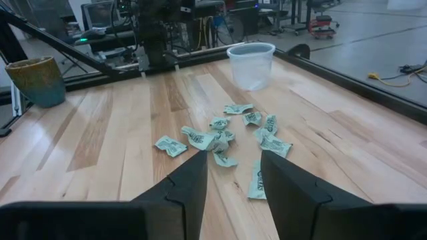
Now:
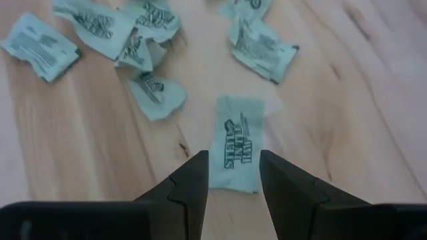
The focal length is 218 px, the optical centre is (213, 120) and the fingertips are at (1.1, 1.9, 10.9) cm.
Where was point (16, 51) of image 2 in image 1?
[160, 146]
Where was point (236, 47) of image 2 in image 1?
[261, 144]
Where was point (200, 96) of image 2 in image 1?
[245, 163]
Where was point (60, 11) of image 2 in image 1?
[184, 131]
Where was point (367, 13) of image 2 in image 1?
[327, 133]
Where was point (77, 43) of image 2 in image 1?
[186, 144]
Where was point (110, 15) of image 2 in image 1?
[202, 135]
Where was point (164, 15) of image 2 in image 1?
[227, 133]
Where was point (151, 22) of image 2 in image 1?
[221, 136]
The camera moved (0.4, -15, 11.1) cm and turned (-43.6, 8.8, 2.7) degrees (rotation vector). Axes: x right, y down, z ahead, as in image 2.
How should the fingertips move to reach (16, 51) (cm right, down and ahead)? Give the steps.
Match in image 1: (160, 146)
Lens distortion: small
Corrected for the turn = (160, 146) rotated by (43.6, -8.8, -2.7) degrees = (100, -43)
Disparity in y = -43 - 51 = -94 px
Pixels from centre = -43 - 120 = -163 px
Depth = (focal length * move down - pixels from centre * move ahead) / disparity = (218 * (-15) - (-163) * 11.1) / (-94) = (-3270 - (-1809.3)) / (-94) = -1460.7 / (-94) = 15.5 cm
Right of the camera: about -14.3 cm
Down from the camera: about -5.0 cm
From the fingertips = (right, down, depth) - fingertips = (-14.3, -5.0, 15.5) - (1.1, 1.9, 10.9) = (-15.4, -6.9, 4.6) cm
Is that point where the fingertips would close? no
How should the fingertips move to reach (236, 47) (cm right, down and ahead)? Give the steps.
Match in image 1: (261, 144)
Lens distortion: small
Corrected for the turn = (261, 144) rotated by (43.6, -8.8, -2.7) degrees = (229, -47)
Disparity in y = -47 - 47 = -94 px
Pixels from centre = -47 - 120 = -167 px
Depth = (focal length * move down - pixels from centre * move ahead) / disparity = (218 * (-15) - (-167) * 11.1) / (-94) = (-3270 - (-1853.7)) / (-94) = -1416.3 / (-94) = 15.1 cm
Right of the camera = (x - centre x) * depth / focal length = (236 - 213) * 15.1 / 218 = 1.6 cm
Down from the camera = (y - centre y) * depth / focal length = (47 - 120) * 15.1 / 218 = -5.1 cm
From the fingertips = (right, down, depth) - fingertips = (1.6, -5.1, 15.1) - (1.1, 1.9, 10.9) = (0.5, -7.0, 4.2) cm
Is that point where the fingertips would close? no
